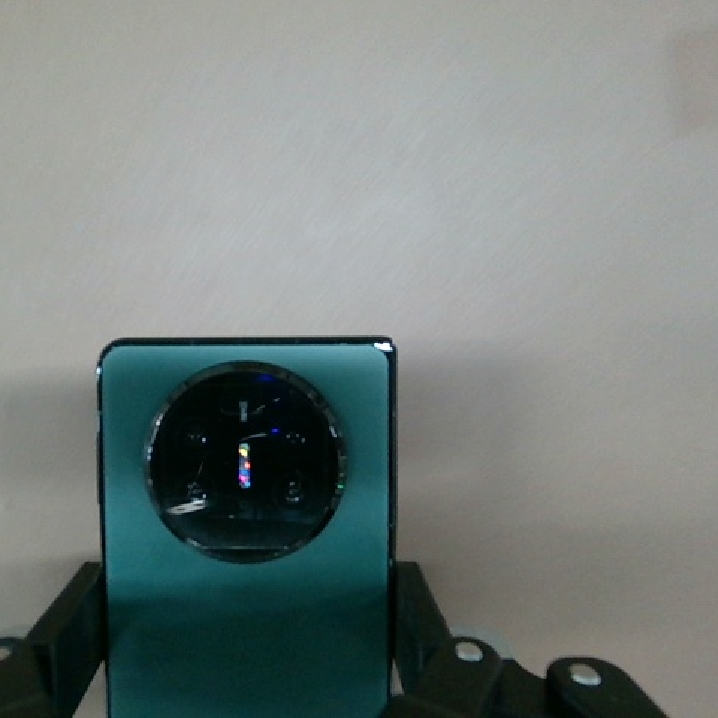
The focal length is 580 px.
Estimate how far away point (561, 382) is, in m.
0.179
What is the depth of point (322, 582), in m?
0.141
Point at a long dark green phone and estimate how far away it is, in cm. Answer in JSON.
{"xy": [246, 449], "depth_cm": 13.5}
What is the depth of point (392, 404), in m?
0.144
